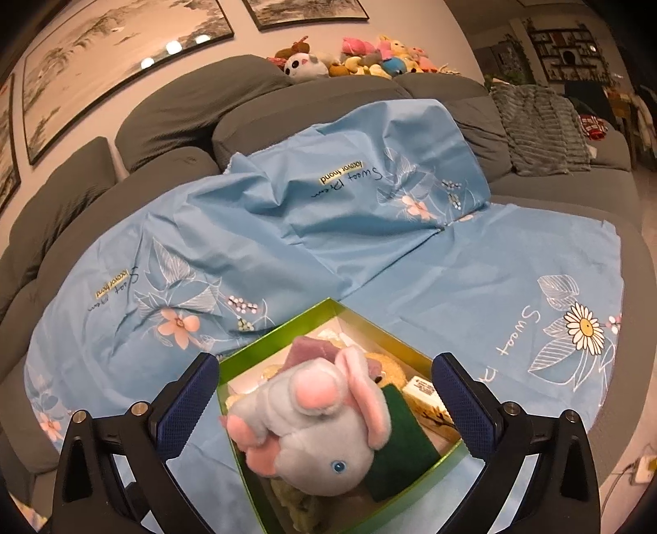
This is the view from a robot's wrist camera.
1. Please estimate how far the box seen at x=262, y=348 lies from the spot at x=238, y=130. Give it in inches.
~22 in
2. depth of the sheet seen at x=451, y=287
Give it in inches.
~15 in
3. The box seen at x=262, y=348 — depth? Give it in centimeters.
~34 cm
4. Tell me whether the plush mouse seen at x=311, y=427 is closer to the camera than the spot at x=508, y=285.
Yes
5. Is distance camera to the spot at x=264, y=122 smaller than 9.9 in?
No
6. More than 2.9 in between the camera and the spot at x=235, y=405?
Yes
